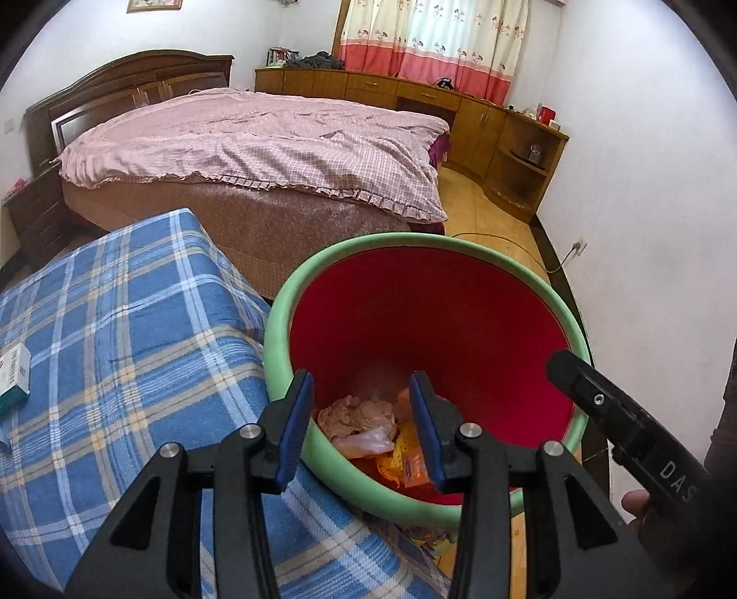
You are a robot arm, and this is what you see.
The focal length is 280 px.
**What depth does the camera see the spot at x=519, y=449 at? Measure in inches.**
2.8 in

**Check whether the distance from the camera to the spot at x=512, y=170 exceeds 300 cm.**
no

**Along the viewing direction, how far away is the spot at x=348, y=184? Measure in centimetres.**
55.0 cm

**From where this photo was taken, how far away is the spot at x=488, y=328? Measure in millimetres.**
284 mm

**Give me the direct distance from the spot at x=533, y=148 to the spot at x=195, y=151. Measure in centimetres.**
224.7 cm

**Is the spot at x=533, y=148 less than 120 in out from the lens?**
yes

